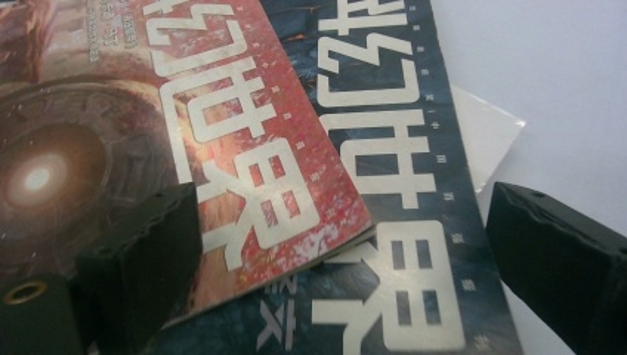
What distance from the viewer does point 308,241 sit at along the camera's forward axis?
0.345 ft

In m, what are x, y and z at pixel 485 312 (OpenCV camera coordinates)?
(0.055, 0.043, 0.101)

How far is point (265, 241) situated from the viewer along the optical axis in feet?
0.389

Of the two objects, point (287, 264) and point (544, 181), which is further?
point (544, 181)

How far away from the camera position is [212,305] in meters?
0.092

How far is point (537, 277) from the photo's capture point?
75 mm

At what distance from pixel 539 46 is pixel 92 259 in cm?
21.1

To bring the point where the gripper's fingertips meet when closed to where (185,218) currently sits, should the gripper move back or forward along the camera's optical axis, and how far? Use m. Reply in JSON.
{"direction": "back", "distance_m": 0.028}

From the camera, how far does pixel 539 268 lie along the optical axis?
75 mm

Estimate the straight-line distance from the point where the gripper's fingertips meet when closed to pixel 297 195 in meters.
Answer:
0.019

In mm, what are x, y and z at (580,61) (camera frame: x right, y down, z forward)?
(135, -58, 161)

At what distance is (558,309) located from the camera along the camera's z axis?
70 mm

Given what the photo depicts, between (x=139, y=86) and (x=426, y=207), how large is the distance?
14.4cm

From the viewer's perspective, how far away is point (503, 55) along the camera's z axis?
6.59 inches

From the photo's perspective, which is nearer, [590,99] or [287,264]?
[287,264]

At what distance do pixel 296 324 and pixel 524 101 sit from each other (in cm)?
14.6

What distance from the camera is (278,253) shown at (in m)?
0.108

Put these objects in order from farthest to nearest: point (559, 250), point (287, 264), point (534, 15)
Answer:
point (534, 15) > point (287, 264) > point (559, 250)

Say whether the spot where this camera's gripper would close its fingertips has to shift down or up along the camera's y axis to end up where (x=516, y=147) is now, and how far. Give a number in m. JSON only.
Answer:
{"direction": "up", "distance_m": 0.020}

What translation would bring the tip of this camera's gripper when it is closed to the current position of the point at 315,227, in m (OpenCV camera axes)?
(-0.008, 0.012, 0.006)

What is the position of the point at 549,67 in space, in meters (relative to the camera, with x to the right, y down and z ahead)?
(0.120, -0.056, 0.162)

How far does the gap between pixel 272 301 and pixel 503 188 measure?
0.071 metres

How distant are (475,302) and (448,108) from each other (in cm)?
8.0

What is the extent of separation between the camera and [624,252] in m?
0.060

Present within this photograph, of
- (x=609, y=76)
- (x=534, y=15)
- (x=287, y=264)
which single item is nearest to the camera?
(x=287, y=264)

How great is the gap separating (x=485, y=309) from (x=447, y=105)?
84 millimetres

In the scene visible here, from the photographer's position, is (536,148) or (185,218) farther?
(536,148)
